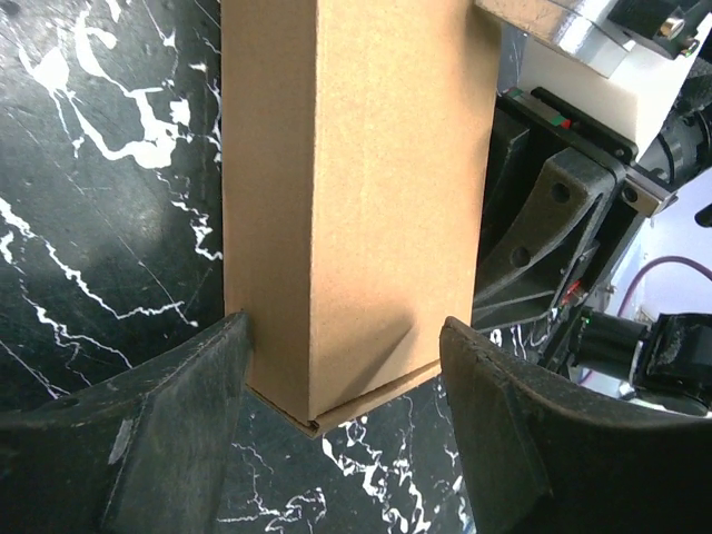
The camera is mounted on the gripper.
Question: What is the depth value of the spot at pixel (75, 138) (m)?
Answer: Somewhere near 0.116 metres.

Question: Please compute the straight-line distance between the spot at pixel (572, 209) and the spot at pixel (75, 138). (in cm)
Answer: I get 15.9 centimetres.

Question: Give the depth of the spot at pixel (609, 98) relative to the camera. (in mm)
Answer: I'd say 154 millimetres.

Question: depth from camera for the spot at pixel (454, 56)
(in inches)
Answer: Somewhere near 5.5 inches.

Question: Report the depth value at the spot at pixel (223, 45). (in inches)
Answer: Approximately 5.3 inches.

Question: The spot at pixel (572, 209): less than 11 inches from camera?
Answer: yes

